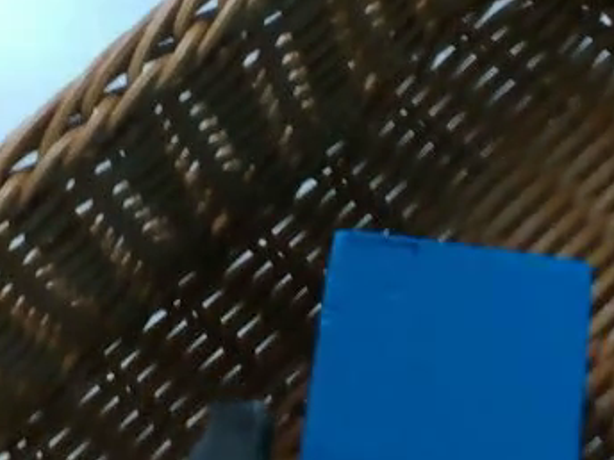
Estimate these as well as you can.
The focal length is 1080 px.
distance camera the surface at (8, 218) approximately 8.4in
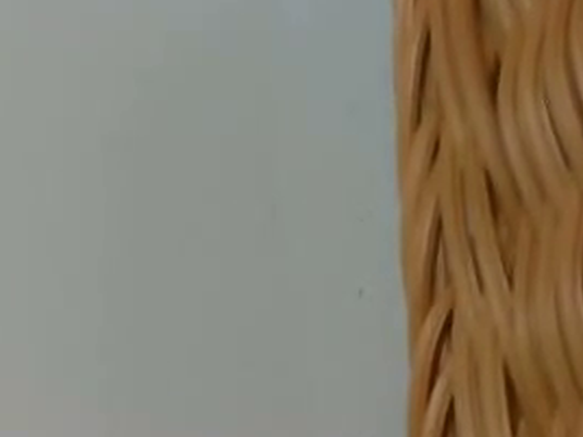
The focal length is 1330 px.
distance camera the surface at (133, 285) approximately 11.4in
